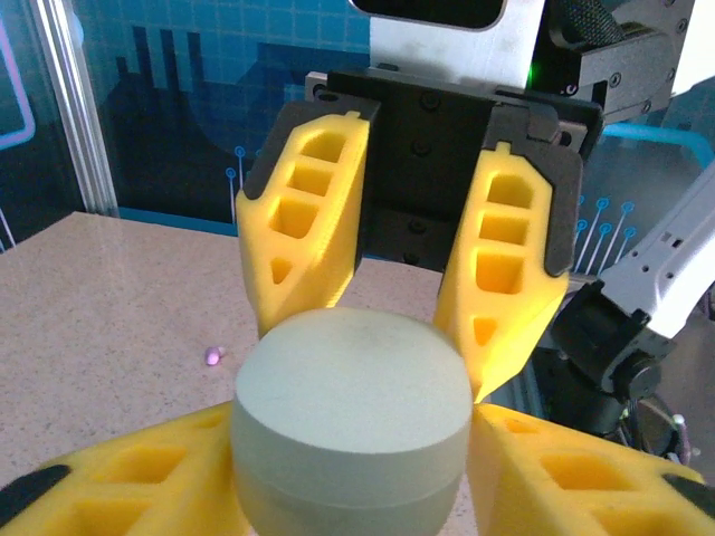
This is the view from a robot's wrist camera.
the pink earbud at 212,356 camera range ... 0.478 metres.
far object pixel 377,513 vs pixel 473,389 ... Pixel 473,389.
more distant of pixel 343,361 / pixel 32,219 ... Pixel 32,219.
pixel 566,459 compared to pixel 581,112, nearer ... Pixel 566,459.
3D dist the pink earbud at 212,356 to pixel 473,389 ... 0.438 metres.
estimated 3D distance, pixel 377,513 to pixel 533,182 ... 0.082 metres.
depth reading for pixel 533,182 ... 0.107 metres.
